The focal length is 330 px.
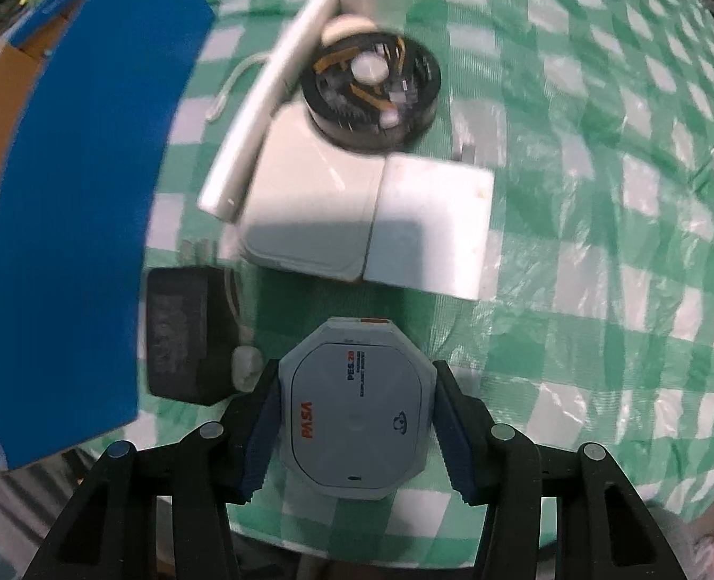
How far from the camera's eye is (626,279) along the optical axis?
0.411 feet

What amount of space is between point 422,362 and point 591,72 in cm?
19.5

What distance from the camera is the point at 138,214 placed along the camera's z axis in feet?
0.476

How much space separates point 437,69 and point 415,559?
0.232 meters

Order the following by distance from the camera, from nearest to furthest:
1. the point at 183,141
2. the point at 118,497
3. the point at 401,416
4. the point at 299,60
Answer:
1. the point at 118,497
2. the point at 401,416
3. the point at 299,60
4. the point at 183,141

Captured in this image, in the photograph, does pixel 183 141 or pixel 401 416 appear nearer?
pixel 401 416

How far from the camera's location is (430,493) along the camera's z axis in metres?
0.134

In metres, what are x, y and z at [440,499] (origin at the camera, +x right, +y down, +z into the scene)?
(0.041, 0.102, 0.133)

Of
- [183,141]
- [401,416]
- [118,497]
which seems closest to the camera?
[118,497]

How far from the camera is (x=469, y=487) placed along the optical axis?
0.206ft

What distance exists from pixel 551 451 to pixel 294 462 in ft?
0.258

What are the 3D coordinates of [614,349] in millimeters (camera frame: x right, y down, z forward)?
(129, 30, 125)

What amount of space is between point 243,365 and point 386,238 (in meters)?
0.083

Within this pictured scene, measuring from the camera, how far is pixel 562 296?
13.0 cm

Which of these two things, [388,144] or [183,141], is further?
[183,141]

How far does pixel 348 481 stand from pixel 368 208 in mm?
100

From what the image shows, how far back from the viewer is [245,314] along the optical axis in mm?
148

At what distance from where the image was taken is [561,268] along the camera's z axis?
0.428 feet

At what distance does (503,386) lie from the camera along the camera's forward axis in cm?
13.3

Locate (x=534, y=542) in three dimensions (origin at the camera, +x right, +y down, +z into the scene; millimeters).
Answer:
(32, 46, 40)

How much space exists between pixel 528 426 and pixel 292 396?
0.359ft

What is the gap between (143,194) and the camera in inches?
5.75

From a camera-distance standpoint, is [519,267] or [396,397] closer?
[396,397]
